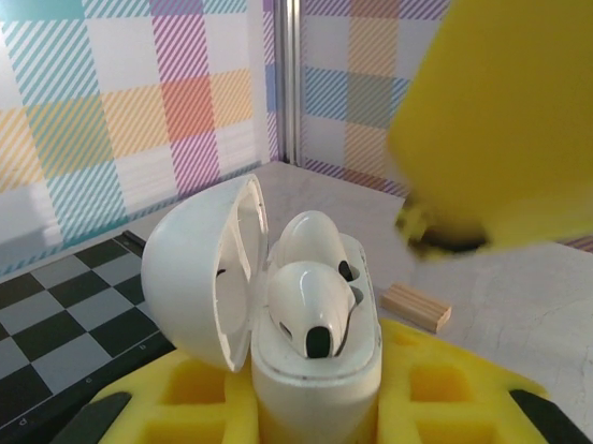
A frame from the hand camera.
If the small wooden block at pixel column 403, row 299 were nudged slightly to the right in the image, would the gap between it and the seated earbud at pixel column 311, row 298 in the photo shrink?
No

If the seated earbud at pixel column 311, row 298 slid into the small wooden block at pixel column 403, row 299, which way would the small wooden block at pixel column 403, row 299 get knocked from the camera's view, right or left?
Right

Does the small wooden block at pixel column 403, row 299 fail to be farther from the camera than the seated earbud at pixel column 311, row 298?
No

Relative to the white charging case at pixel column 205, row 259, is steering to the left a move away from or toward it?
Toward

